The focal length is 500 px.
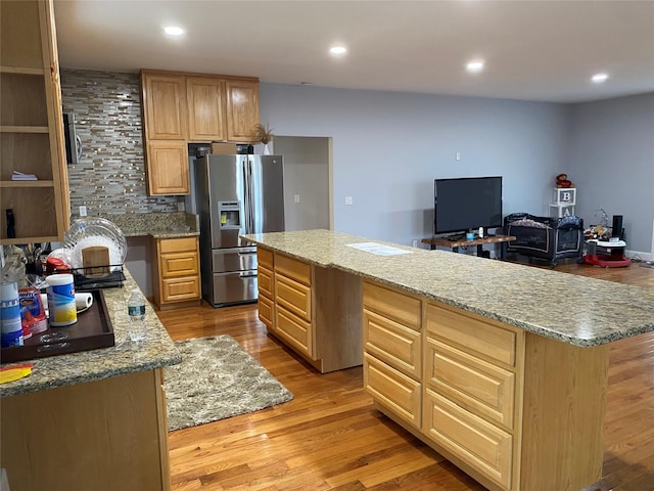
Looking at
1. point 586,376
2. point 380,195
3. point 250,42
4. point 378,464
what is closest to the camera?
point 586,376

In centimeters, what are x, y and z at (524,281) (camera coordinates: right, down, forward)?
(91, 17, 232)

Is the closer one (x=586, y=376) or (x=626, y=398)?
(x=586, y=376)

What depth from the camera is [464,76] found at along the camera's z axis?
5.62 m

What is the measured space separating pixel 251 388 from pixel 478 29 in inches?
120

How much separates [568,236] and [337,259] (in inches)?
210

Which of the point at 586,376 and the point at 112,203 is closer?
the point at 586,376

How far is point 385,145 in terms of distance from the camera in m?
6.74

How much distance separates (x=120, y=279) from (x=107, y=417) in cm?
115

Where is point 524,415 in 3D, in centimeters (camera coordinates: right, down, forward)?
(72, 62, 184)

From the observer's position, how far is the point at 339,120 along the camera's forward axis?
638 centimetres

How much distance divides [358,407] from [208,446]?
2.91ft

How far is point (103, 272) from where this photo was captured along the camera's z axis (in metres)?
2.60

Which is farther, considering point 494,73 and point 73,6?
point 494,73

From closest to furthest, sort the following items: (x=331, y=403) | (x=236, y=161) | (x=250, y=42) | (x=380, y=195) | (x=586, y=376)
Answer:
(x=586, y=376) < (x=331, y=403) < (x=250, y=42) < (x=236, y=161) < (x=380, y=195)

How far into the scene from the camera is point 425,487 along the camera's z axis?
220cm

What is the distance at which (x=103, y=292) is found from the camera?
248 cm

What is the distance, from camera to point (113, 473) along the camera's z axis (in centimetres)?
161

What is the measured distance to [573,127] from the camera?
8.39 m

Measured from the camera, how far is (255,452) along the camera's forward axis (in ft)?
8.21

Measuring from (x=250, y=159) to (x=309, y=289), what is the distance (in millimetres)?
2324

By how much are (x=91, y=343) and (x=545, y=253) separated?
670cm

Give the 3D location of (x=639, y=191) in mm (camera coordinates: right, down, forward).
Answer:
(4699, -808, 7578)
